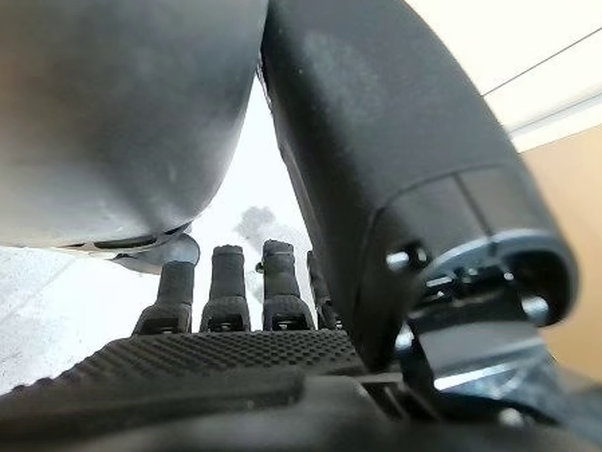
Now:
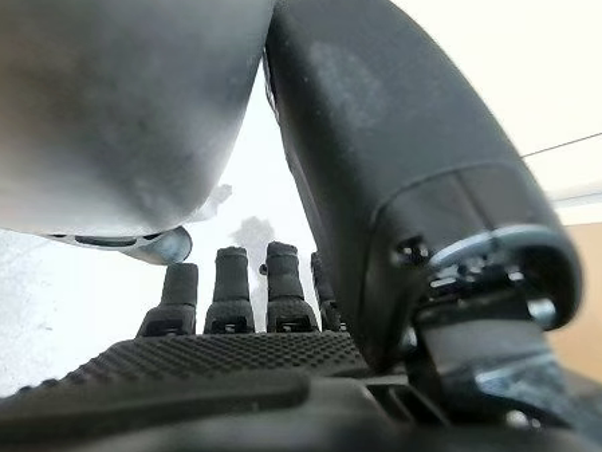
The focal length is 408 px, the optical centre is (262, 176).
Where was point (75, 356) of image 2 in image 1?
hidden
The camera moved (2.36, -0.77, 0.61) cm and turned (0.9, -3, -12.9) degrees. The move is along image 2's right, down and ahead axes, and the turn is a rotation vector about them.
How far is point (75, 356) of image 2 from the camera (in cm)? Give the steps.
Same point in image 1: hidden, so can't triangulate
Estimated depth ≈ 68.7 cm
